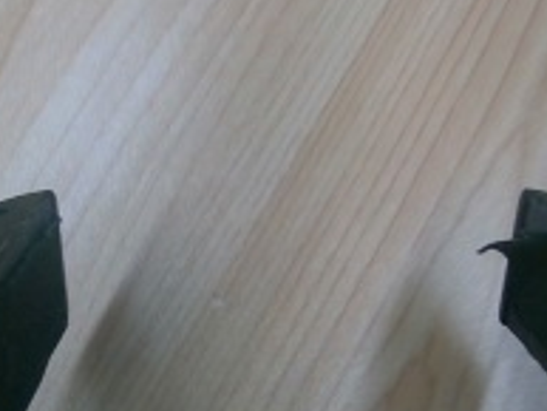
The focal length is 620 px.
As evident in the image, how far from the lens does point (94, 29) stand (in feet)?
0.441

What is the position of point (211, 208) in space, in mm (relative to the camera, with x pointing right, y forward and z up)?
(-12, 120, -1)

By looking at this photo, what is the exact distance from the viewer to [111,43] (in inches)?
5.24

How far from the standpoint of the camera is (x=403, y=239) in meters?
0.120

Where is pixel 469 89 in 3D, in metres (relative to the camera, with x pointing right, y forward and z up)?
(0.041, 0.134, 0.024)

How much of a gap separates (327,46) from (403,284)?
0.179 feet

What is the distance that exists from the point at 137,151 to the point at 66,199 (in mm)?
17

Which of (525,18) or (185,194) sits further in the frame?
(525,18)

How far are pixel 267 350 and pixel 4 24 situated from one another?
9.1cm

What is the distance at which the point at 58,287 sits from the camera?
0.090 meters

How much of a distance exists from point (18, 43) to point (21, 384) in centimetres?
8.4

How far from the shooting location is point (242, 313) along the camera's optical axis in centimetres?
11.2

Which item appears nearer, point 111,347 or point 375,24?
point 111,347

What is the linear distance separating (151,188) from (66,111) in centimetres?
2.5

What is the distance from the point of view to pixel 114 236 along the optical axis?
0.117 m

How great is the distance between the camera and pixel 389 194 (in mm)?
123

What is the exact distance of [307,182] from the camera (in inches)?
4.85

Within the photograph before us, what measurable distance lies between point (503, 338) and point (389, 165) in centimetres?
3.9

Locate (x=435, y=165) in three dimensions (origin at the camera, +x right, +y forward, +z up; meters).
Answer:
(0.032, 0.126, 0.008)

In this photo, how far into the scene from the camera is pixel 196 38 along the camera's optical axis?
135 mm
